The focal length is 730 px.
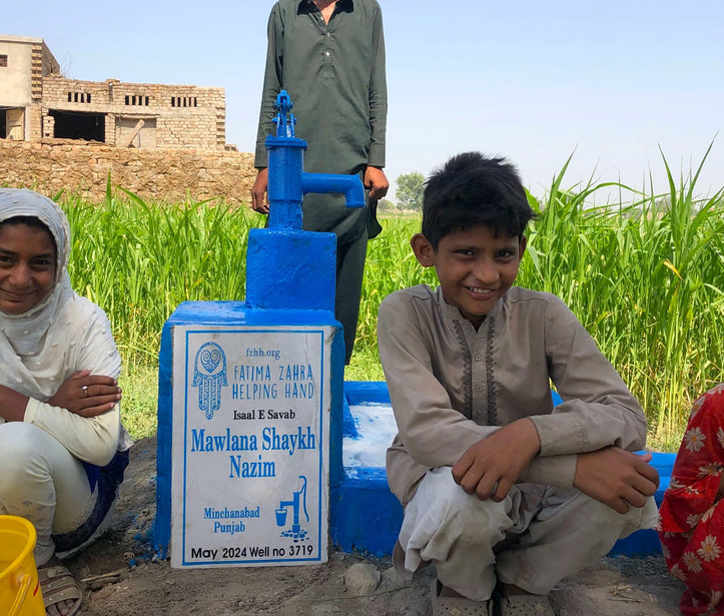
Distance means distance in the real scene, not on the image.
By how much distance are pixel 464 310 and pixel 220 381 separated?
0.76 meters

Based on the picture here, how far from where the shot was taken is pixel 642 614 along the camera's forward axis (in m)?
1.95

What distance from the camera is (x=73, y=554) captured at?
2.20 metres

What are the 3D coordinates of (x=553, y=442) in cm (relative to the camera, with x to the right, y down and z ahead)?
(42, 29, 161)

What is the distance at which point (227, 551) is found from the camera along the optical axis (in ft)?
7.16

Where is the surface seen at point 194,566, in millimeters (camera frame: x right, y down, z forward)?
(-480, 740, 2173)

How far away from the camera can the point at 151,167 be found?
469 inches

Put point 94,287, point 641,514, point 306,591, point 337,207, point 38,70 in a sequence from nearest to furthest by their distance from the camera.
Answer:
point 641,514 → point 306,591 → point 337,207 → point 94,287 → point 38,70

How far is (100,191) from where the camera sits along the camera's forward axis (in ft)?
39.1

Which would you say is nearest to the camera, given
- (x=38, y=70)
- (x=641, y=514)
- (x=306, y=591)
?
(x=641, y=514)

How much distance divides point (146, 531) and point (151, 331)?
297 cm

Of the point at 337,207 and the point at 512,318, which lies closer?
the point at 512,318

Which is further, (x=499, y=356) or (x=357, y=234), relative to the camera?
(x=357, y=234)

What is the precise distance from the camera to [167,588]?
2.07 metres

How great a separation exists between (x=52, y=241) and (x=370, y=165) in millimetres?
1616

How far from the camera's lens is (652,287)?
12.3ft

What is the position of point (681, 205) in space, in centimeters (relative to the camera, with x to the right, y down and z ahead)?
(165, -53, 370)

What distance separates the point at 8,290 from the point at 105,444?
47 centimetres

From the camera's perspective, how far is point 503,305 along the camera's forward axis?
6.16 ft

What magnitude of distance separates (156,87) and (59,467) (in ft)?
54.2

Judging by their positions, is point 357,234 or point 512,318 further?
point 357,234

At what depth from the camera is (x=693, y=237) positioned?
3.62 meters

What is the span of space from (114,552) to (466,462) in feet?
4.08
